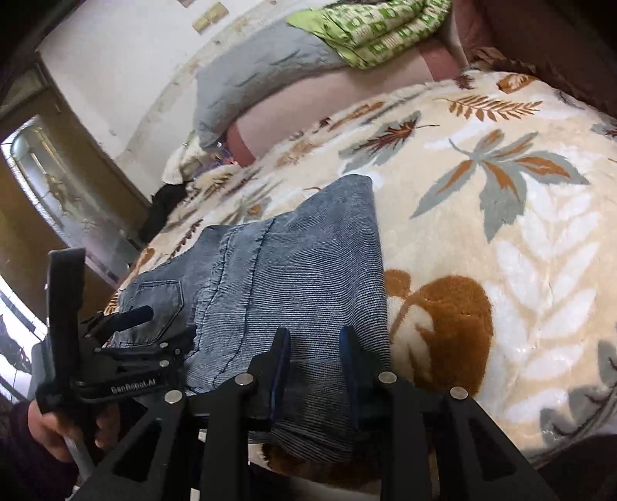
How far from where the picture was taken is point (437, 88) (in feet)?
1.13

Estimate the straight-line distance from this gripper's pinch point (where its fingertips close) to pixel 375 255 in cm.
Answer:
5.8

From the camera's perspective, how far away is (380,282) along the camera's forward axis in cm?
12.4

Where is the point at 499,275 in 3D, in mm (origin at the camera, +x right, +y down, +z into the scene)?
(97, 2, 95)

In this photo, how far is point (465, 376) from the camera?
81mm

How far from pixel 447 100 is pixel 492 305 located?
0.39 m

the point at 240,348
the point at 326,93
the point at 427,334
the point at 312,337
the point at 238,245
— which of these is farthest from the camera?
the point at 326,93

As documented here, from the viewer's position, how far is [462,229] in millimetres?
124

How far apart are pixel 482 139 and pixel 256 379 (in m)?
0.28

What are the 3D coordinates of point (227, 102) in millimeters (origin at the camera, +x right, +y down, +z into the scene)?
(-284, -564, 602)

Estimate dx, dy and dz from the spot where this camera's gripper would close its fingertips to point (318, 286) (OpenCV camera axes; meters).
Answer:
(0.003, -0.027, 0.019)

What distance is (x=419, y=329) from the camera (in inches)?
4.19

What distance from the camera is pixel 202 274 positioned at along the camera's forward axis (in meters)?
0.26

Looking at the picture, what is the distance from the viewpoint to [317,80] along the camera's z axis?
0.52m

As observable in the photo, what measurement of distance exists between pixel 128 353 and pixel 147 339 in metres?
0.12

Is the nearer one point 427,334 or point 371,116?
point 427,334

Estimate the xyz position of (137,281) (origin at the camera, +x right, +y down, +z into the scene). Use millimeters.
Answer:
(-303, 17, 329)

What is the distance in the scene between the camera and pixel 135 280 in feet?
1.11

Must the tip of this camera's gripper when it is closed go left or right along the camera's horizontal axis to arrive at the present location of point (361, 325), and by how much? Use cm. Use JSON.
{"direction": "right", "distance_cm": 2.4}

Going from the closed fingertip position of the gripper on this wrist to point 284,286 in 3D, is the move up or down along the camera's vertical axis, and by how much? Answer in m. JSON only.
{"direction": "up", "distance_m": 0.026}

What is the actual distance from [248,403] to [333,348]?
0.06 m

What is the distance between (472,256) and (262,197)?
344mm

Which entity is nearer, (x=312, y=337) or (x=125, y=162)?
(x=312, y=337)

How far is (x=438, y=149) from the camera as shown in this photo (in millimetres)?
198

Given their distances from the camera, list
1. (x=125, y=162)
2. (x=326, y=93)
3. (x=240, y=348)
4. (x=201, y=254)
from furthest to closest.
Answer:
1. (x=125, y=162)
2. (x=326, y=93)
3. (x=201, y=254)
4. (x=240, y=348)

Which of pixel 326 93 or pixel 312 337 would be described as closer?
pixel 312 337

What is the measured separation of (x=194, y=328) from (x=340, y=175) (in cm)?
23.7
